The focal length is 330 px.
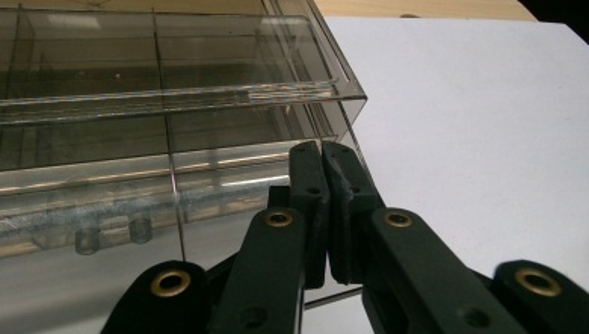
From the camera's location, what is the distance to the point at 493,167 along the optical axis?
285 millimetres

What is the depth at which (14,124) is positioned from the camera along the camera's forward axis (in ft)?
0.330

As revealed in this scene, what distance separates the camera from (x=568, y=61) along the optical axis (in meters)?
0.415

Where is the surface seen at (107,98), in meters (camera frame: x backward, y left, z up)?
(-0.112, 0.064, 0.023)

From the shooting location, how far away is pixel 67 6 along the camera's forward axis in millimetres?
198

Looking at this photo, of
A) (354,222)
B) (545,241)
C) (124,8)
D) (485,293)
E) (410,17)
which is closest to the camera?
(485,293)

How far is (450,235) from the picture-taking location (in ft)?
0.783

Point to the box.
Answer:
(163,76)

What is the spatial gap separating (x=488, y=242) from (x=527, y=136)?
14.2 centimetres

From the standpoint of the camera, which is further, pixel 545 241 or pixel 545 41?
pixel 545 41

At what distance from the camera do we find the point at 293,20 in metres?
0.186

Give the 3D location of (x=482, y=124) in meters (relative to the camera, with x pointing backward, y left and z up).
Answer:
(-0.310, -0.180, 0.040)

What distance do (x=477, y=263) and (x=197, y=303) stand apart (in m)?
0.233

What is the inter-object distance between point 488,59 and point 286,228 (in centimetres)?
39.8

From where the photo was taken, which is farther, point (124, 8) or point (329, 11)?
point (329, 11)

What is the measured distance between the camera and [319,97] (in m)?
0.136

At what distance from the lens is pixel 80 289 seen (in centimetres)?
17.0

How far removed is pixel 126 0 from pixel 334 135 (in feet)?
0.534
